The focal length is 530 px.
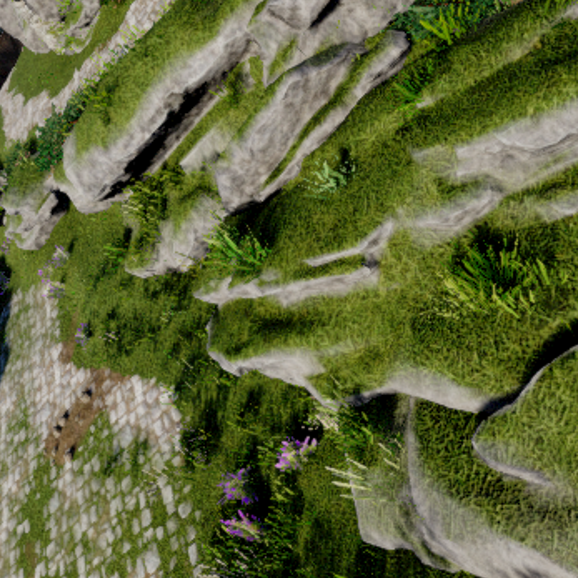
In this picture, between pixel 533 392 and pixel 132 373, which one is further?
pixel 132 373

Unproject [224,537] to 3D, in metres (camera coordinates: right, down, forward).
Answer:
(-1.17, 4.29, 9.19)

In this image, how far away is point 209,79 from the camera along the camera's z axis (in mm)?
10057

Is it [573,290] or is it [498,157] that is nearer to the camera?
[573,290]

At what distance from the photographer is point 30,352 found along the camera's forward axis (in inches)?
631

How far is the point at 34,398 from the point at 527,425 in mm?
13753

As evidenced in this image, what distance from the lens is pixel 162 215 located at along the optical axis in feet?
40.6

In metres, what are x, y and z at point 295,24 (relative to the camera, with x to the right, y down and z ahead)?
(0.05, -4.22, 8.59)

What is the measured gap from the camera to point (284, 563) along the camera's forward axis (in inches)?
329

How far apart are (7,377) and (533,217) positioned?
16010 mm

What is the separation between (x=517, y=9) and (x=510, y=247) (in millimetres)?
2965

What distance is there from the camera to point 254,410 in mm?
10030

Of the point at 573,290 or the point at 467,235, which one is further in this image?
the point at 467,235

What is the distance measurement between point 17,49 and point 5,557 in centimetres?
3078

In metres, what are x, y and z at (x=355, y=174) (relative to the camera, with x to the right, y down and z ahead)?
(0.83, -1.55, 7.43)

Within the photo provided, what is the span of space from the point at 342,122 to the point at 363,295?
2.81 metres

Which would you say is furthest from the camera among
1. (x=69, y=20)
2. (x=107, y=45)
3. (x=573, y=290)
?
(x=69, y=20)

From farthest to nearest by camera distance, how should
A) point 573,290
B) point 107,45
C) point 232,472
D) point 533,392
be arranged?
1. point 107,45
2. point 232,472
3. point 573,290
4. point 533,392

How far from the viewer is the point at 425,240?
650cm

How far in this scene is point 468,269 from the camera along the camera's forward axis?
5.69 m

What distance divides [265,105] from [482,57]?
9.31 feet

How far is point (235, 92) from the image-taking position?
10043 millimetres

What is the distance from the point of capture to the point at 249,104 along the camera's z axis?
10.0 m
